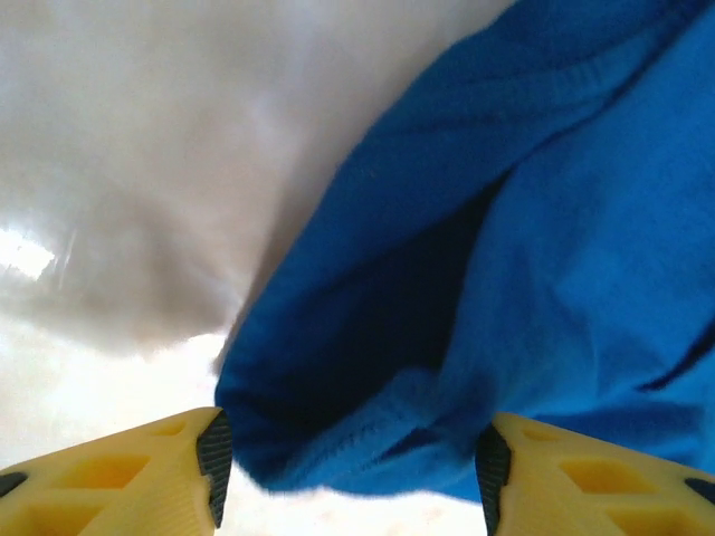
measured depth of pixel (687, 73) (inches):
3.6
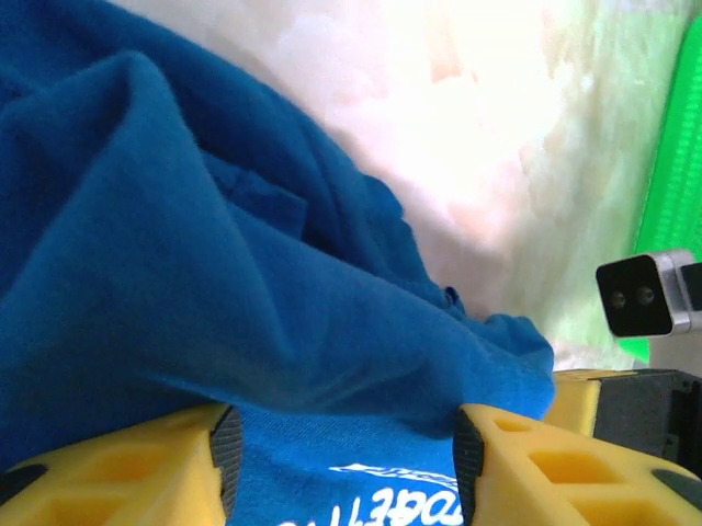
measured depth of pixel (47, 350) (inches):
2.5
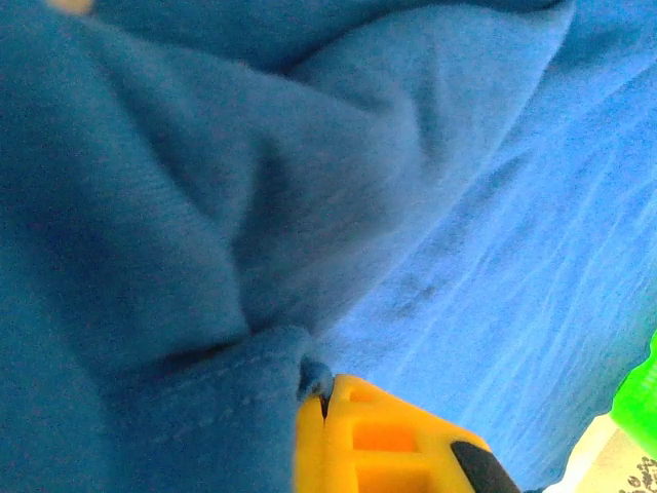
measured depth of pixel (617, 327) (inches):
13.0
